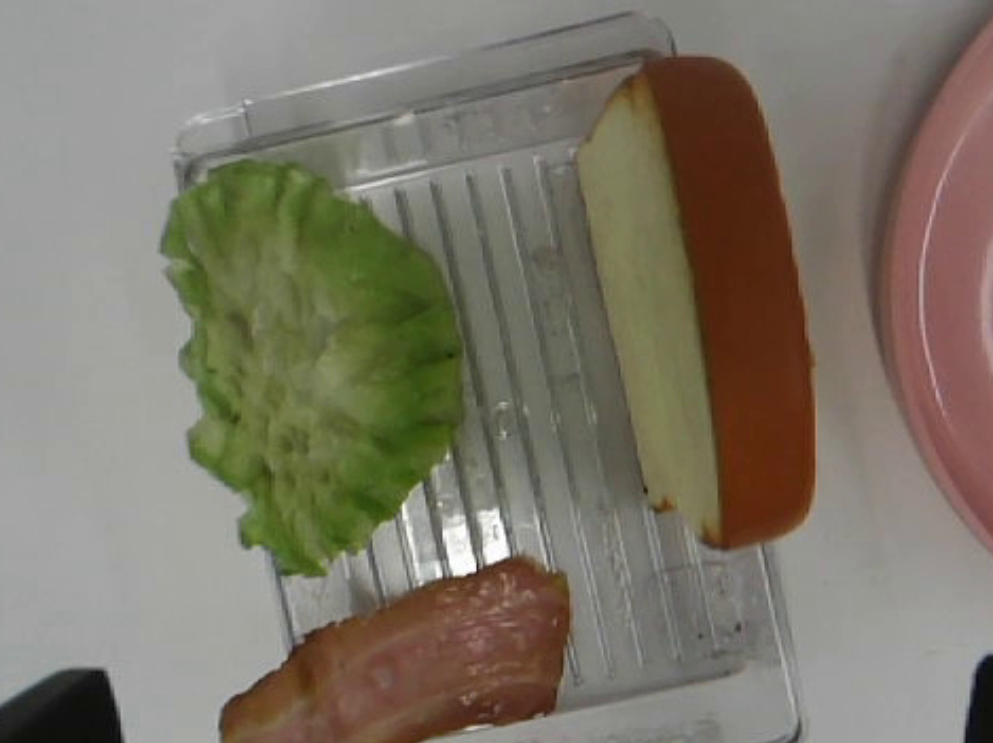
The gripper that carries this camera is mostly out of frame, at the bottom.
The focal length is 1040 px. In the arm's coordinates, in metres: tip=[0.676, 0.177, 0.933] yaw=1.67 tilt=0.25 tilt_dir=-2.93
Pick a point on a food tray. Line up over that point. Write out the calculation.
Food tray: at (454, 147)
Where the gripper would land: (549, 489)
Error right in the picture ≈ -0.031 m
Error up in the picture ≈ 0.104 m
Picture right, in the arm's axes = (cos(yaw), sin(yaw)) = (cos(1.67), sin(1.67)) = (-0.099, 0.995)
Picture up, in the arm's axes = (-sin(yaw), cos(yaw)) = (-0.995, -0.099)
Move = error right × picture right + error up × picture up = -0.031 × (-0.099, 0.995) + 0.104 × (-0.995, -0.099) = (-0.100, -0.041) m
New position = tip + move = (0.676, 0.177) + (-0.100, -0.041) = (0.576, 0.136) m
Length of the move = √((-0.100)² + (-0.041)²) = 0.108 m
Lined up before the move (within 0.02 m)? 0.108 ≥ 0.02, so no
